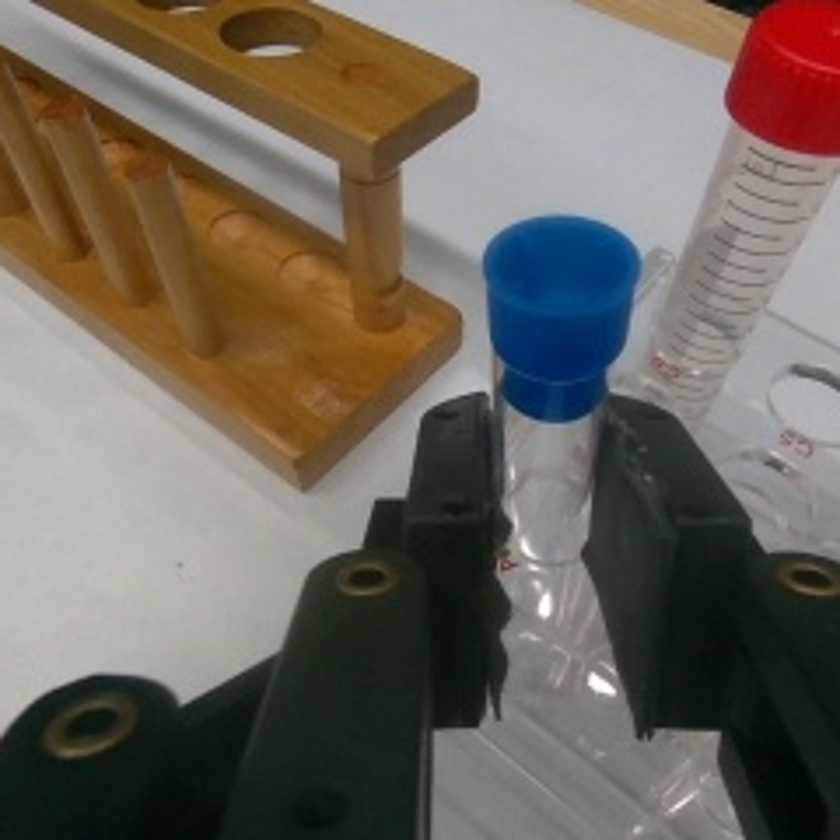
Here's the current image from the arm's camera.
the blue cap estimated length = 0.7 inches
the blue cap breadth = 0.5 inches
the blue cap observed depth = 2.7 inches
